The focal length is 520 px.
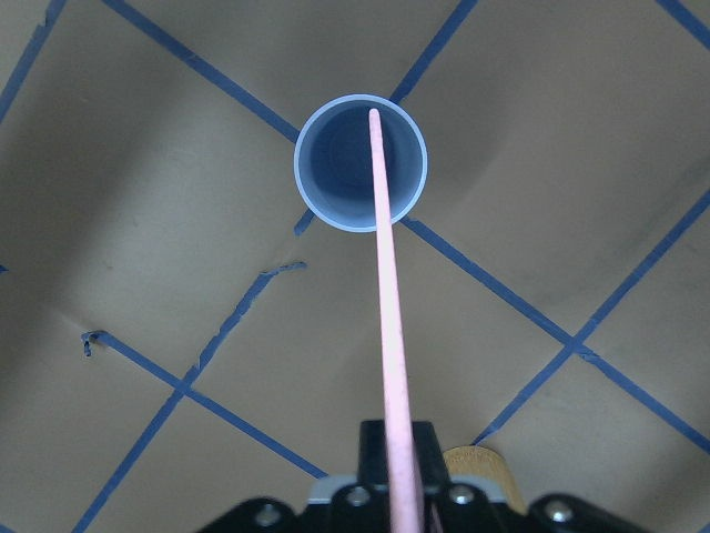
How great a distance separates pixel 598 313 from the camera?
0.43 metres

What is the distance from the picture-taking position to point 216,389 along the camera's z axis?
46.0 centimetres

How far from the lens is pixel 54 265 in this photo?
0.43 meters

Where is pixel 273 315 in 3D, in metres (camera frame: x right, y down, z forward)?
(-0.071, 0.042, 0.440)

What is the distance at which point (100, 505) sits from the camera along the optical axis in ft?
1.62

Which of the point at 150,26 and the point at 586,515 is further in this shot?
the point at 150,26

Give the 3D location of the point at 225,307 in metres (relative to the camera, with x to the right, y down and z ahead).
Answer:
(-0.112, 0.034, 0.438)

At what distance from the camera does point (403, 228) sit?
417 mm

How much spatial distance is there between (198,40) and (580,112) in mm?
292

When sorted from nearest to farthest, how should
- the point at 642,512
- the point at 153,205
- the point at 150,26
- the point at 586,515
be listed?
the point at 586,515
the point at 150,26
the point at 153,205
the point at 642,512

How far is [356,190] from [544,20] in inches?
7.22

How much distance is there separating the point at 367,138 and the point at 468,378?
8.74 inches

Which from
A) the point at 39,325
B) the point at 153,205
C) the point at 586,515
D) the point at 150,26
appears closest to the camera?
the point at 586,515

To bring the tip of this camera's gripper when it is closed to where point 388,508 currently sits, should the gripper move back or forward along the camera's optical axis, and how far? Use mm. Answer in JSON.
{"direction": "back", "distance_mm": 49}

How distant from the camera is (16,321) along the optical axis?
44.7 cm

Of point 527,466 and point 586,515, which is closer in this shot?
point 586,515

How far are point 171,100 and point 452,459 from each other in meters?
0.38

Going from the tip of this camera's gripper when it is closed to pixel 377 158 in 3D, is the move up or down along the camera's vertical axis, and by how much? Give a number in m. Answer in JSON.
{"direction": "up", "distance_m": 0.112}

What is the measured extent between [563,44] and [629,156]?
0.326ft

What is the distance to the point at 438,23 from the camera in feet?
1.23

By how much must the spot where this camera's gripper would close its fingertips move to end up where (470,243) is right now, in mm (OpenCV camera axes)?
(80, -76, 259)

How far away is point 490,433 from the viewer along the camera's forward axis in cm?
46.6

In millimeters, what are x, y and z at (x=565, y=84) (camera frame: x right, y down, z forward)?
(155, -136, 385)

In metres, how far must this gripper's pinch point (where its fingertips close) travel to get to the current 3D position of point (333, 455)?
0.34

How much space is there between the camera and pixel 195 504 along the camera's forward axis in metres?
0.49

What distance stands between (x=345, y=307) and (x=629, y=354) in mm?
247

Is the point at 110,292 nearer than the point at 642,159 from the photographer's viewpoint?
No
